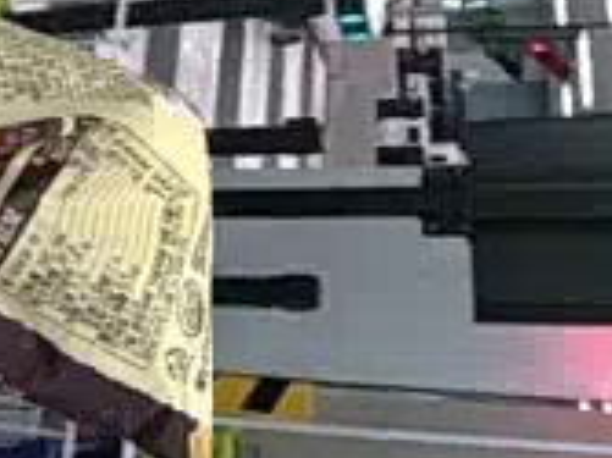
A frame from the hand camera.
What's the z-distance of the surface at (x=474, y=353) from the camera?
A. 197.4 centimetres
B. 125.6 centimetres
A
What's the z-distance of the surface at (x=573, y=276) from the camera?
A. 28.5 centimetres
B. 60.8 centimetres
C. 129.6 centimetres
C
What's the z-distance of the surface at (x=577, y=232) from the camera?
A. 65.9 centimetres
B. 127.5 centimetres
B
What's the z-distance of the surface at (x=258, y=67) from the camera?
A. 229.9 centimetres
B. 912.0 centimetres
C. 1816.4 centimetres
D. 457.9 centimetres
D
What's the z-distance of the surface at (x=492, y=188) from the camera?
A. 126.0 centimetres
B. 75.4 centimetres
A
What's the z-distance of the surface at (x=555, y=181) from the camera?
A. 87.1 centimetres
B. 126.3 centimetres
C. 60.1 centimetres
B
